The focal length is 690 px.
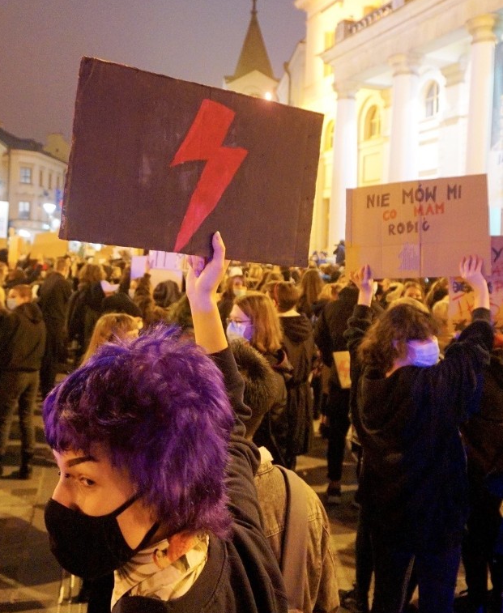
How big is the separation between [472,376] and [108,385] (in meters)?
2.24

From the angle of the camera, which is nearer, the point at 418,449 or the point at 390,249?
the point at 418,449

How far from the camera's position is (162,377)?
3.79 feet

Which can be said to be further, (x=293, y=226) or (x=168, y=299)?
(x=168, y=299)

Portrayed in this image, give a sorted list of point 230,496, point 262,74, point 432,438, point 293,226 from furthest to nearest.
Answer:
point 262,74, point 432,438, point 293,226, point 230,496

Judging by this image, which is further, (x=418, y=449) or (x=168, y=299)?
(x=168, y=299)

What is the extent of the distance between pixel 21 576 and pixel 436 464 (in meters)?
3.21

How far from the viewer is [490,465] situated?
4.21 metres

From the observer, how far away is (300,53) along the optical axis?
51.2m

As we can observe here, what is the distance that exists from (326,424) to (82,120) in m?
5.90

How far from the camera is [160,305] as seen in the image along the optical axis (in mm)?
9056

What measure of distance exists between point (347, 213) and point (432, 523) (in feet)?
7.48

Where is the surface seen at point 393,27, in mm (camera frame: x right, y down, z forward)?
(5902, -11613, 29963)

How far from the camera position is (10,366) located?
6576 millimetres

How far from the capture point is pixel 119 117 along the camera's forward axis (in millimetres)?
2103

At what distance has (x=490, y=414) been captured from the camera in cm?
417

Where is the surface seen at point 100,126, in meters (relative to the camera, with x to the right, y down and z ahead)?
(-0.45, -0.54, 2.08)

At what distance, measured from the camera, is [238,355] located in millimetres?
2587

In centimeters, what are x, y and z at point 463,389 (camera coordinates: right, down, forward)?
(92, 36, 302)

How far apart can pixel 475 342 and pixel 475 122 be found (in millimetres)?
22975

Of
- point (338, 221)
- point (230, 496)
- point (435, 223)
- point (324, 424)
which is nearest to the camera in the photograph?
point (230, 496)

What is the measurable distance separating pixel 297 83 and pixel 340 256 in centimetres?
3770

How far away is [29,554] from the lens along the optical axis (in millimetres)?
5122
